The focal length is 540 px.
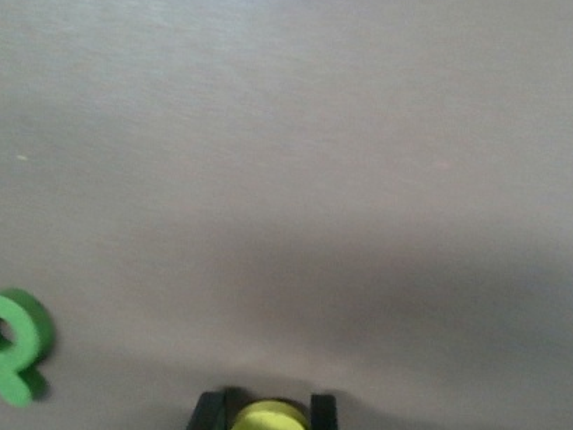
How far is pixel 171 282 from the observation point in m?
0.162

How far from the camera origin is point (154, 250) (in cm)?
16.2

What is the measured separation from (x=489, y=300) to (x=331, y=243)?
49mm

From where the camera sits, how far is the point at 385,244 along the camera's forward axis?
0.156 metres

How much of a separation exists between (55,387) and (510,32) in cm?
17.0

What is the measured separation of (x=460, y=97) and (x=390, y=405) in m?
0.093

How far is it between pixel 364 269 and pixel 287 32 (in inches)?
2.77

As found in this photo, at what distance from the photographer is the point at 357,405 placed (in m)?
0.162

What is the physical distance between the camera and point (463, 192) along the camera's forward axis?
6.00 inches

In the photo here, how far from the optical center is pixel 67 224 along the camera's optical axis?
0.163 m

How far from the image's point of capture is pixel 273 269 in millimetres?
159

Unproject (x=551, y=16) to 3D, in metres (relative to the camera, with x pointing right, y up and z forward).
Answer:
(0.072, 0.054, 0.145)

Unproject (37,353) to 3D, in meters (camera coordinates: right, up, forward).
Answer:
(-0.074, -0.041, 0.162)

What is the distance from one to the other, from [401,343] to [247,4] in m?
0.107

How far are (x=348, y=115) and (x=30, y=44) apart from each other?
0.305 ft

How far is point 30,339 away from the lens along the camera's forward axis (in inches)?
6.31

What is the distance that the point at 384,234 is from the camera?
0.511 ft

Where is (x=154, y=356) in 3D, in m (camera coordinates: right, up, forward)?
(-0.040, -0.043, 0.166)
